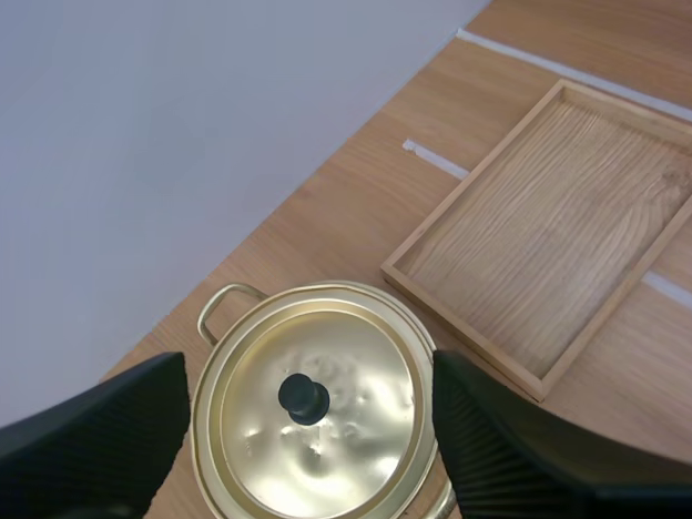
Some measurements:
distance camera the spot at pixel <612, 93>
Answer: approx. 16 inches
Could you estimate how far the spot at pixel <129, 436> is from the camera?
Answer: approx. 4 inches
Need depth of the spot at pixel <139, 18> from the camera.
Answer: approx. 11 inches
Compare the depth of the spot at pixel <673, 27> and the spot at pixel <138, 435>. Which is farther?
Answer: the spot at pixel <673, 27>
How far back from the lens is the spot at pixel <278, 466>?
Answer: approx. 11 inches
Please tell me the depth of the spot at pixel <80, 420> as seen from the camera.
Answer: approx. 3 inches
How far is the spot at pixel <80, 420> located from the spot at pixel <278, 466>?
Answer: approx. 8 inches
